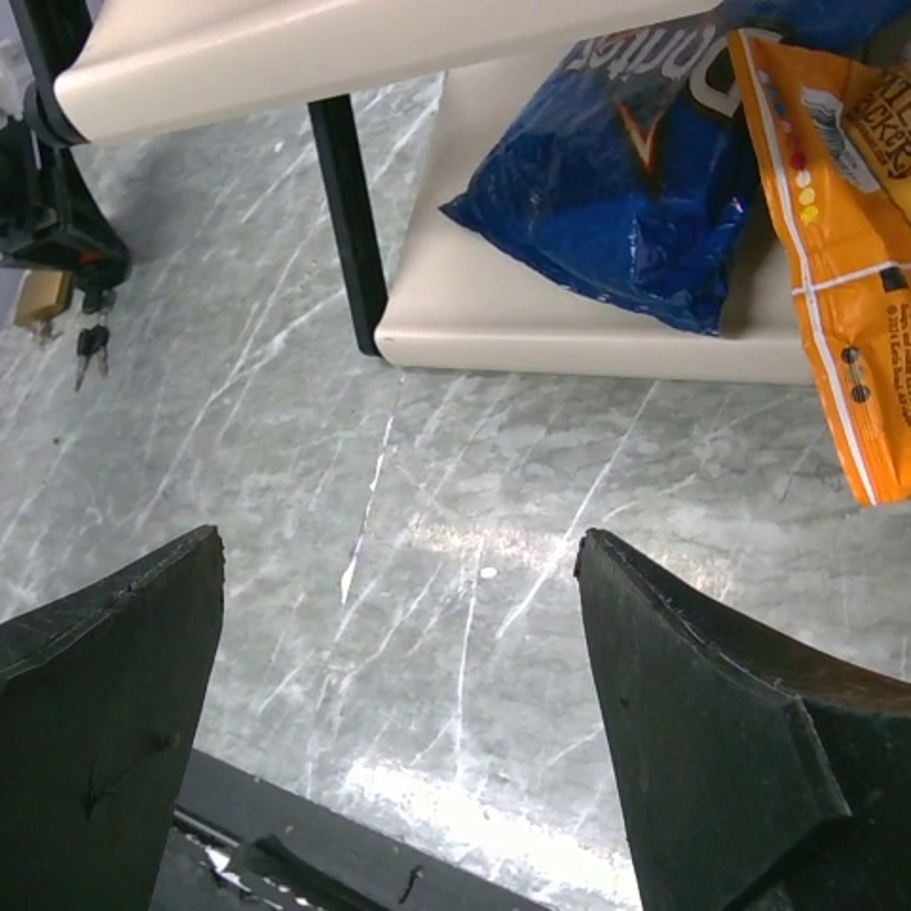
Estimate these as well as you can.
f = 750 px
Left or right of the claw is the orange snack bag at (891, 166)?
right
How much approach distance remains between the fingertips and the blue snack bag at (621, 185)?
20.6 cm
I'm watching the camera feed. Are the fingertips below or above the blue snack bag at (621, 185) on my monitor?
below
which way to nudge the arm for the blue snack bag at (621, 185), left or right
right
